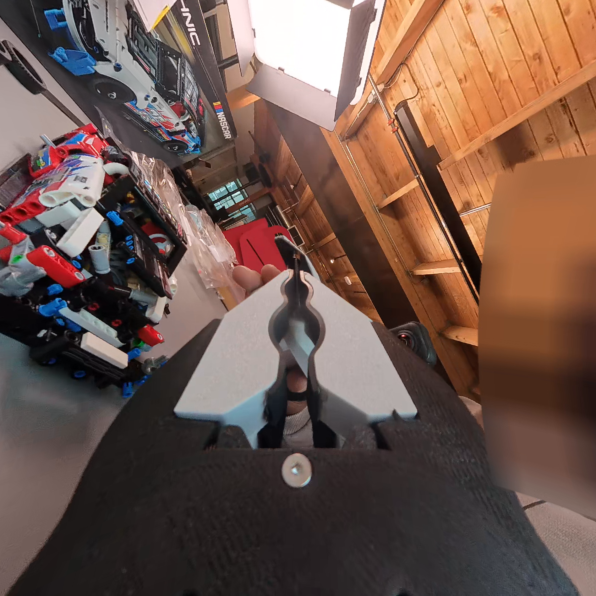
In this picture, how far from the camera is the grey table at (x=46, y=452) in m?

0.101

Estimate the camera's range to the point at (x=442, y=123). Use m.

2.758

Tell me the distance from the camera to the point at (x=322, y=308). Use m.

0.103

